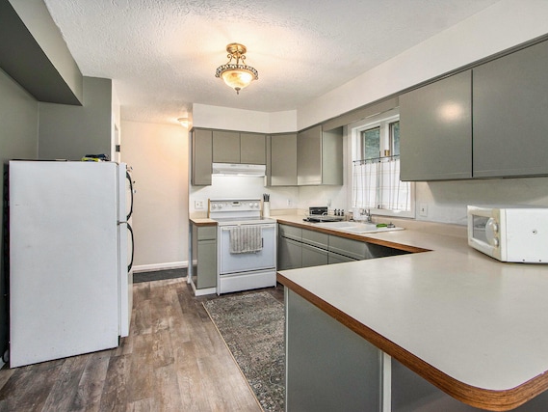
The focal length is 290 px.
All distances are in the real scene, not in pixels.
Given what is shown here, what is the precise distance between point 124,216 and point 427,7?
2605 millimetres

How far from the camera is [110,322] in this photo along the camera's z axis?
2.34 m

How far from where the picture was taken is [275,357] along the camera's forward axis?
215 cm

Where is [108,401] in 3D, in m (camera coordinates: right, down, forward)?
(-0.95, 1.13, 1.75)

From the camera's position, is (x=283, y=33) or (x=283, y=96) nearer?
(x=283, y=33)

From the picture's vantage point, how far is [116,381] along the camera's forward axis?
6.37 feet

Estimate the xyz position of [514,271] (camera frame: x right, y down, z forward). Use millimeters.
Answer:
(1019, 277, 1200)

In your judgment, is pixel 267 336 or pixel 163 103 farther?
pixel 163 103

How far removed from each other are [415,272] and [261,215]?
3144mm

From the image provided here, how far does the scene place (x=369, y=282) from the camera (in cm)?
109

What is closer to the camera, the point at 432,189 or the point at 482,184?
the point at 482,184

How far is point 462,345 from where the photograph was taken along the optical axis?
24.7 inches

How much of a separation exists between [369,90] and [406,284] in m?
2.19

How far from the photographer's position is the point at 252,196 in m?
4.32

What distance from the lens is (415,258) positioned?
148cm

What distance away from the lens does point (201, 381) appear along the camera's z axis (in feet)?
6.26

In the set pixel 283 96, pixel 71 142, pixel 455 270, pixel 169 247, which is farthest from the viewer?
pixel 169 247

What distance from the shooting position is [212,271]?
3563 mm

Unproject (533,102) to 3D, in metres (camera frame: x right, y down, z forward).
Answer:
(1.39, -0.55, 1.51)

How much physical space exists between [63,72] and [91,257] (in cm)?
138

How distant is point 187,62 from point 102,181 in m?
1.23

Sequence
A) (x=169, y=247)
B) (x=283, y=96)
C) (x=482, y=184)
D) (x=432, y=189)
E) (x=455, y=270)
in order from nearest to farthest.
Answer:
1. (x=455, y=270)
2. (x=482, y=184)
3. (x=432, y=189)
4. (x=283, y=96)
5. (x=169, y=247)

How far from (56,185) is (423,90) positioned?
9.20ft
